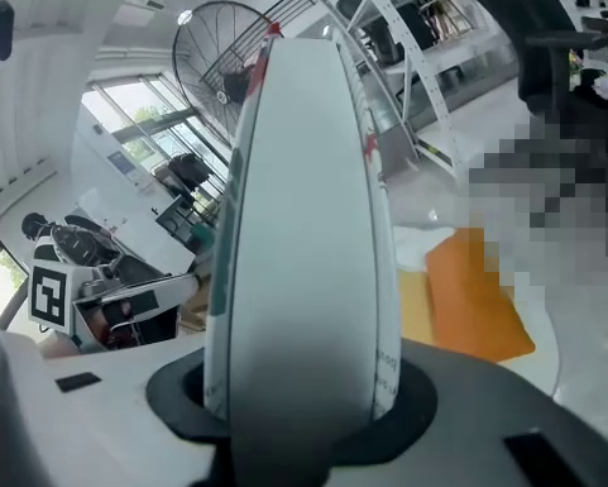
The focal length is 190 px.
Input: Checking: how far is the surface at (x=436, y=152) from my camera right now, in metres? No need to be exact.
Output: 0.99 m
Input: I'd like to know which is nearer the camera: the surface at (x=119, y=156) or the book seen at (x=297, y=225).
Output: the book seen at (x=297, y=225)
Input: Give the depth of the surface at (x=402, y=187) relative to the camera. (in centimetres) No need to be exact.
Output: 122 cm
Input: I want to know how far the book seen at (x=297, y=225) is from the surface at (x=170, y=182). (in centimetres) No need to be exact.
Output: 386 cm
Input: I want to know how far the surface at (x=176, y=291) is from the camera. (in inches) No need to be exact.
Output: 7 in
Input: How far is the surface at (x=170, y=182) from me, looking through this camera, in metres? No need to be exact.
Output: 2.89 m
